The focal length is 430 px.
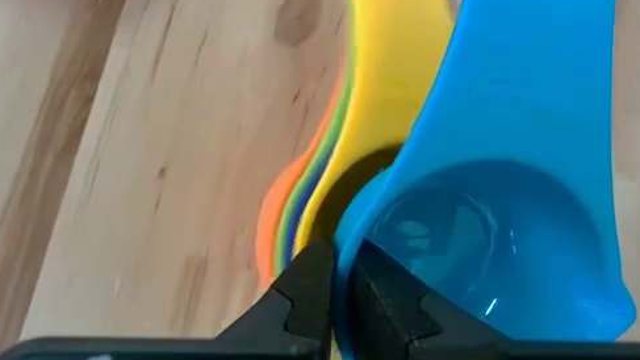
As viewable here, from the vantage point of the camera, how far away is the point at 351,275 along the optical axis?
0.088 m

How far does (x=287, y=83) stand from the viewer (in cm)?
17.7

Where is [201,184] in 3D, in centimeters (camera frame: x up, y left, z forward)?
(-0.2, 4.7, 16.6)

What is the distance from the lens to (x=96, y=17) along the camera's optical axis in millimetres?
156

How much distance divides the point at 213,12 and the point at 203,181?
68 millimetres

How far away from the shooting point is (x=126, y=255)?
15.7 cm

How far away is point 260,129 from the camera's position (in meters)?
0.173

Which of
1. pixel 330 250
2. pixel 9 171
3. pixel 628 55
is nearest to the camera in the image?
pixel 330 250

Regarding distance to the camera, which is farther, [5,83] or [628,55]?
[628,55]

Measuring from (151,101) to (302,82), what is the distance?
0.201 ft

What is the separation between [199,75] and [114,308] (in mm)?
95

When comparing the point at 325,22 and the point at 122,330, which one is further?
the point at 325,22

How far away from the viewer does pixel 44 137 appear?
0.150m

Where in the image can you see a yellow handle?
(394,33)

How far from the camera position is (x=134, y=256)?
6.21 inches

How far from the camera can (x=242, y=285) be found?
169 millimetres

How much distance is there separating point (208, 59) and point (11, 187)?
0.281 ft

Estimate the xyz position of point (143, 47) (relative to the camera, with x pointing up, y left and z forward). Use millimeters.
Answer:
(51, 68, 161)
